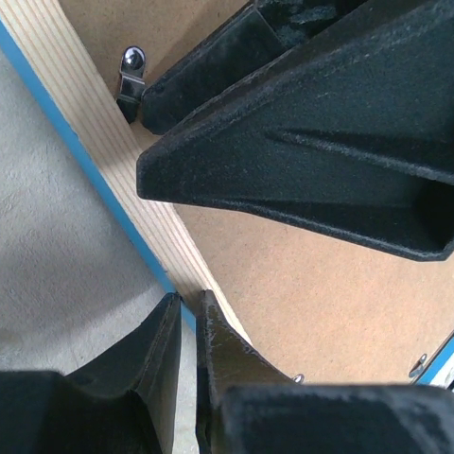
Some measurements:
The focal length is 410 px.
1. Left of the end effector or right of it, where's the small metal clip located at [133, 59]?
I'm going with left.
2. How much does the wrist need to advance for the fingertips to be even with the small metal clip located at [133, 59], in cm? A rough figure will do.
4cm forward.
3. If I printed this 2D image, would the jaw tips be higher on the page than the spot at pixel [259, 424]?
Yes.
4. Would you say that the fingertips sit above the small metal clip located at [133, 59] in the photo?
No.
